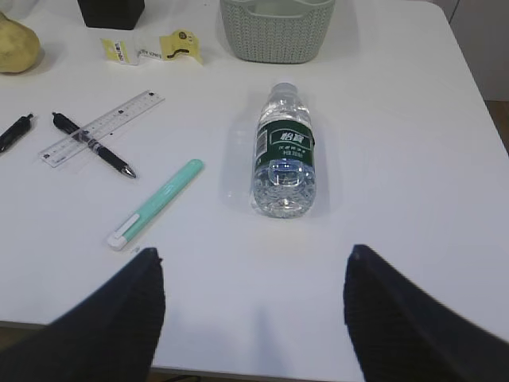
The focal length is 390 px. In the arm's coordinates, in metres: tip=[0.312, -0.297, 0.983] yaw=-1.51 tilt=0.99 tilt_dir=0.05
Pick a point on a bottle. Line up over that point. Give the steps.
Bottle: at (285, 152)
Spot straight below the gripper: (244, 360)
Error right in the image ~ 0.039 m
Error up in the image ~ 0.171 m
Image right, in the arm's axes = (cos(yaw), sin(yaw)) = (cos(-1.51), sin(-1.51)) = (0.061, -0.998)
Image up, in the arm's axes = (-sin(yaw), cos(yaw)) = (0.998, 0.061)
Move = error right * image right + error up * image up = 0.039 * (0.061, -0.998) + 0.171 * (0.998, 0.061) = (0.173, -0.028) m
Goal = tip + move = (0.312, -0.297) + (0.173, -0.028) = (0.485, -0.325) m
Distance to move = sqrt(0.173**2 + (-0.028)**2) = 0.175 m
Already lined up (within 0.02 m)? 0.175 >= 0.02, so no
